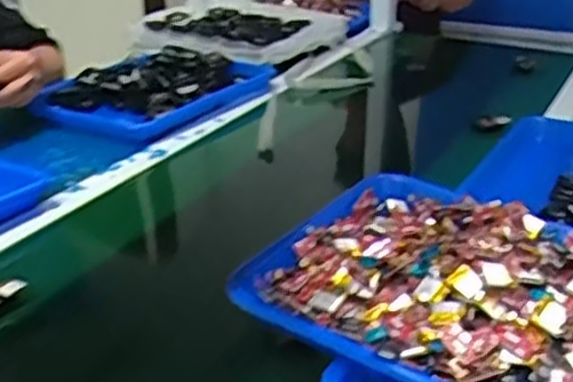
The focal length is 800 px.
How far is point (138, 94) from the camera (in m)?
1.165
